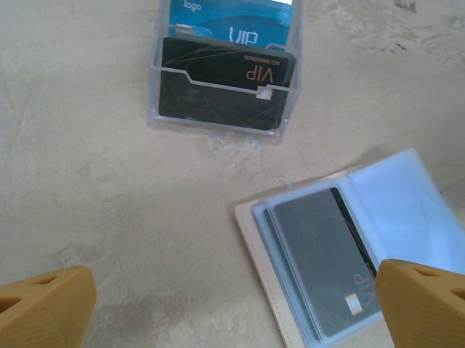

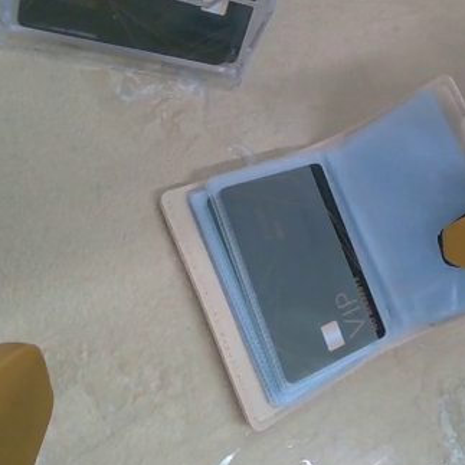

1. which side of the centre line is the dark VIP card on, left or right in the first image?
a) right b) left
a)
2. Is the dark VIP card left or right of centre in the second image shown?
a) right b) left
a)
